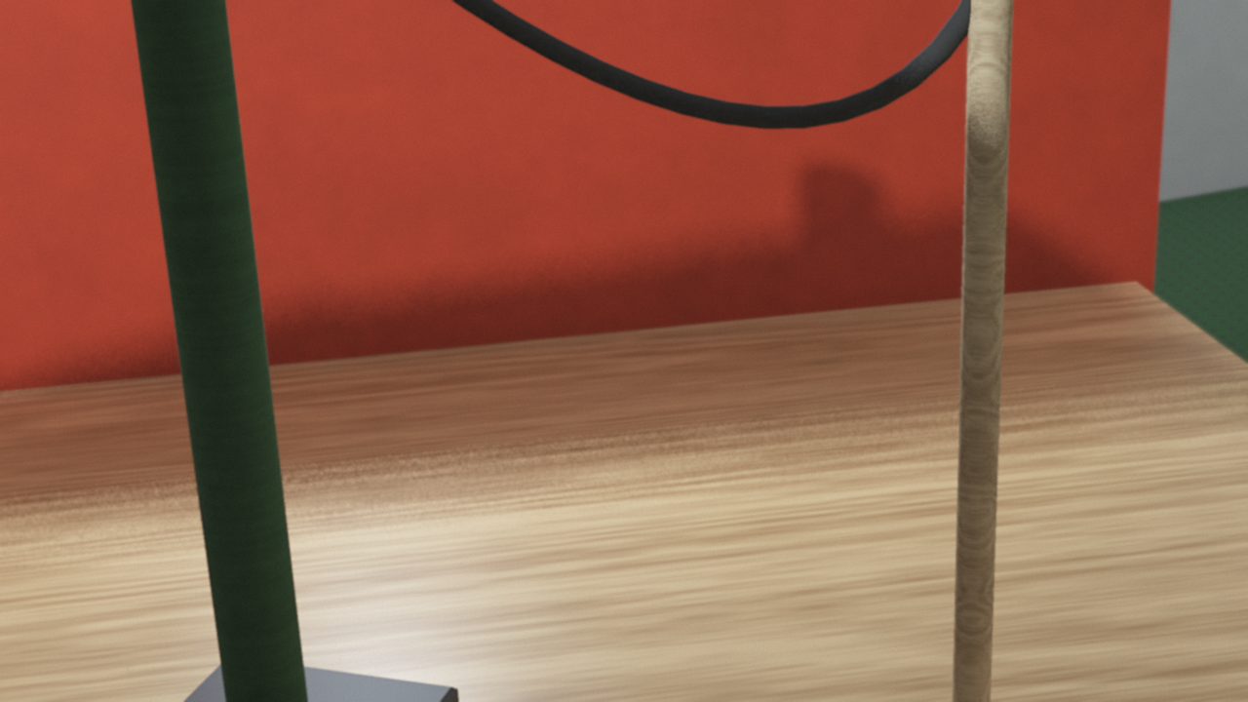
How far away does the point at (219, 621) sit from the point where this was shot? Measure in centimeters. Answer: 66.9 cm
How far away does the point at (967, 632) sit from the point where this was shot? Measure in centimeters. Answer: 58.5 cm
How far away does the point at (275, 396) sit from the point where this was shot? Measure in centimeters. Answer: 107.1 cm
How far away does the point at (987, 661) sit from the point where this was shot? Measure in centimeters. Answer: 59.0 cm
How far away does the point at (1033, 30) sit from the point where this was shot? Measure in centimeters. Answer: 112.5 cm
